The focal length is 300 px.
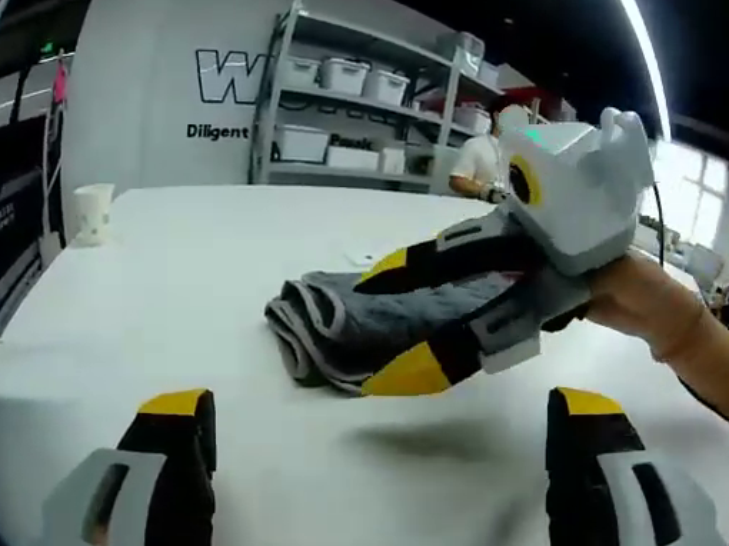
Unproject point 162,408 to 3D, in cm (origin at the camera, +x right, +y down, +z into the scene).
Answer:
(-7.2, 4.8, 8.2)

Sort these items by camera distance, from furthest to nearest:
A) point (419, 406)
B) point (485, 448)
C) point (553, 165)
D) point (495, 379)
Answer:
1. point (495, 379)
2. point (419, 406)
3. point (485, 448)
4. point (553, 165)

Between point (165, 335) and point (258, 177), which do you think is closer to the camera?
point (165, 335)

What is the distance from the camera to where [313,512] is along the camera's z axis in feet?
0.383

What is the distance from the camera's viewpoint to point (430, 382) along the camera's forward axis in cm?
15.6

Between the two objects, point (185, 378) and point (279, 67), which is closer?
point (185, 378)

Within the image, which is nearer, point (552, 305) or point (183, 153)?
point (552, 305)

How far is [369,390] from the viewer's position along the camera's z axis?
0.172 metres

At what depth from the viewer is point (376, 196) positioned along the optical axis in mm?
974

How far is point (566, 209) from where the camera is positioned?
115 mm

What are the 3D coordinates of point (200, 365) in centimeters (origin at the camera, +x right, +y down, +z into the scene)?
(-12.3, 7.0, 19.6)

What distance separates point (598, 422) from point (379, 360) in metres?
0.160

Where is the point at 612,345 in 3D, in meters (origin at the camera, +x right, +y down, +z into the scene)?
(0.327, 0.101, 0.294)

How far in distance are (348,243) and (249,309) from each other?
246mm

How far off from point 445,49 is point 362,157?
1.516 meters

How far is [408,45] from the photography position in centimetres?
190.0

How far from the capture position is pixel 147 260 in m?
0.319

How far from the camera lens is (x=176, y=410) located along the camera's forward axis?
0.083 m

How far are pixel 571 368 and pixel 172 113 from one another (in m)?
2.633

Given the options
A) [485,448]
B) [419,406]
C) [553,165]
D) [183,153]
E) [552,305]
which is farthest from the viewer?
[183,153]

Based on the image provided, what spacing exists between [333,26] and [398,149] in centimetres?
128.6

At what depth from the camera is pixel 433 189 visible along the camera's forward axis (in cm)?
189.7

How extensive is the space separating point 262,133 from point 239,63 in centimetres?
67.2
